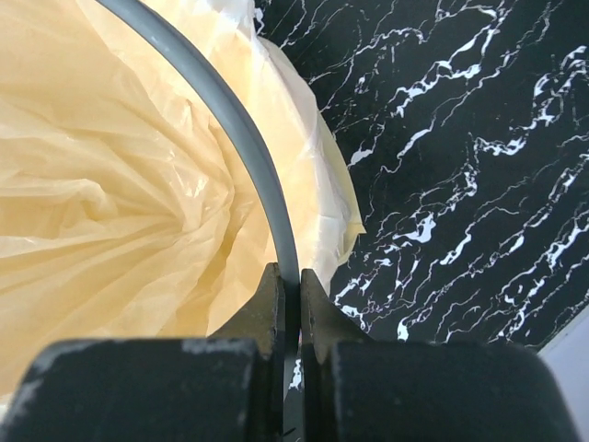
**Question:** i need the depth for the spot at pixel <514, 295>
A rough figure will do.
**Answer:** about 49 centimetres

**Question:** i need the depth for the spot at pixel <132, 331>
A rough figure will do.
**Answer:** about 24 centimetres

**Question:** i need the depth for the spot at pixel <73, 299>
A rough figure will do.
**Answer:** about 25 centimetres

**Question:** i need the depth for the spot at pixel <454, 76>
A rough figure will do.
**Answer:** about 42 centimetres

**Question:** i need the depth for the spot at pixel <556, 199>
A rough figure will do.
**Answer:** about 46 centimetres

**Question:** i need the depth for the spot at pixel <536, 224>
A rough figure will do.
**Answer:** about 47 centimetres

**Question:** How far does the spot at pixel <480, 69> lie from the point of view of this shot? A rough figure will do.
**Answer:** about 42 centimetres

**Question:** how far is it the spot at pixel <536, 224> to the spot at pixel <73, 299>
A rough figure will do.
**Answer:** about 52 centimetres

